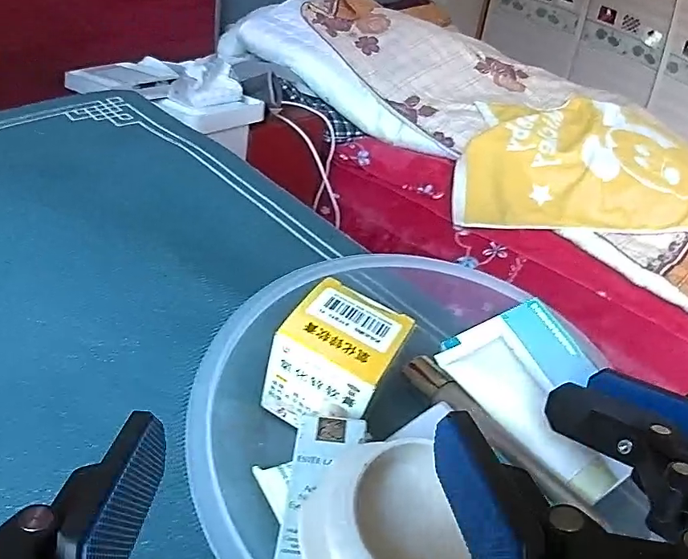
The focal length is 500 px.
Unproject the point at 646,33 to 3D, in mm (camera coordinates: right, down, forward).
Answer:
(2323, -1839, 2874)

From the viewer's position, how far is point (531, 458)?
0.603 feet

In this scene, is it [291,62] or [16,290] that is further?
[291,62]

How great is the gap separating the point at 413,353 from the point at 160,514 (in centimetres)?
15.2

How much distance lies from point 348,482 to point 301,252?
21.8 centimetres

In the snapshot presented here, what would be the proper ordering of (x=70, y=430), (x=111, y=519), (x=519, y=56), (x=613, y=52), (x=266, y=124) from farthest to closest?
(x=519, y=56) > (x=613, y=52) > (x=266, y=124) > (x=70, y=430) > (x=111, y=519)

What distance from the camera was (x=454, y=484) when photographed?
10.2 cm

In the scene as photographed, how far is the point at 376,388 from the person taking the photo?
0.607 feet

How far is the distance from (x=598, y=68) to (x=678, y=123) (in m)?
0.753

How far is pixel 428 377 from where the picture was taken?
0.769 feet

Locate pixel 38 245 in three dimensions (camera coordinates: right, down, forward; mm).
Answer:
(-195, -23, 275)

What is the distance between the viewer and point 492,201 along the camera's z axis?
123.7 centimetres

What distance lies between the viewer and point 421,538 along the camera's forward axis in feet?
0.411

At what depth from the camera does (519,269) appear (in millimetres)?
1203

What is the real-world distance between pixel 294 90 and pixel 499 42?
311.3 cm

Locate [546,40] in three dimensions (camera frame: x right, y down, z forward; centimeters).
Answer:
(165.2, -189.4, 338.9)

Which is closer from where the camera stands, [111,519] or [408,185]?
[111,519]

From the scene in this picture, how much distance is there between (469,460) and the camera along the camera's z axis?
9.7 centimetres

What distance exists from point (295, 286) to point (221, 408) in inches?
3.05

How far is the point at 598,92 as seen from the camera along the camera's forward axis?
1.556 meters

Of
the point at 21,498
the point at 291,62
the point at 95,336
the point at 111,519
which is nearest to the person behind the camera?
the point at 111,519

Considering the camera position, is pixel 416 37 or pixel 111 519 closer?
pixel 111 519

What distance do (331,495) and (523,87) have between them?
5.370 feet
